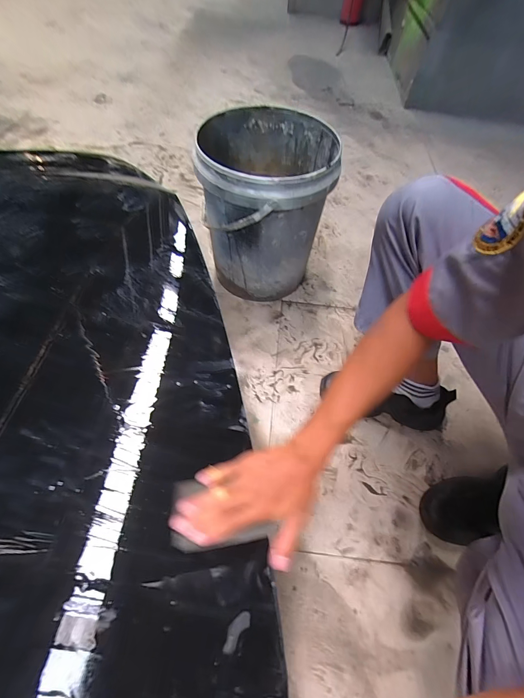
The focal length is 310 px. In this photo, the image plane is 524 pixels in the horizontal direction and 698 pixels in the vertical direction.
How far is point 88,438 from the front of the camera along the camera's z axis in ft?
1.308

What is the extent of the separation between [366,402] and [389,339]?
0.271 feet

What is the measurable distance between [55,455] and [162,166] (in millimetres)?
1211

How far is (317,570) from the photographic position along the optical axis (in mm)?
568

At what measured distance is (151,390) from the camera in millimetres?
443

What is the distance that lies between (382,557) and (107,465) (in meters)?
0.522

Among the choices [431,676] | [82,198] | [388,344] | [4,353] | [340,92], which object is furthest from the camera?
[340,92]

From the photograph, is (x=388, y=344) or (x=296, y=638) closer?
(x=388, y=344)

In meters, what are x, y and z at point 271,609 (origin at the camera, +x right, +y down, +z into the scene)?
(0.011, 0.294, 0.350)

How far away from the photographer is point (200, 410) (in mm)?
444

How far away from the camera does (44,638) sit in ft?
0.998

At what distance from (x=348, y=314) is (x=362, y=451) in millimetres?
383

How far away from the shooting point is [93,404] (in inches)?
16.61

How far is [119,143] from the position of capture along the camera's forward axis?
129.7 cm

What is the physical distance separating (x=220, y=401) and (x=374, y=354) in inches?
8.87

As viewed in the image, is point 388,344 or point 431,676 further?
point 431,676

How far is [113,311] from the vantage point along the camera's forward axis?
50.8 cm

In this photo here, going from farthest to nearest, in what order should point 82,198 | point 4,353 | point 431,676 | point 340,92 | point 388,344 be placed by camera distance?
point 340,92 → point 82,198 → point 431,676 → point 4,353 → point 388,344

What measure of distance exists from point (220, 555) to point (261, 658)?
0.342 feet

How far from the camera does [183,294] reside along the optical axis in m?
0.555

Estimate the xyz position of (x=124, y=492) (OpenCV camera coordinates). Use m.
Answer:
(-0.165, 0.173, 0.372)

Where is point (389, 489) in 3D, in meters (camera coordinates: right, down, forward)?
(0.266, 0.292, 0.643)

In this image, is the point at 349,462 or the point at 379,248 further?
the point at 349,462
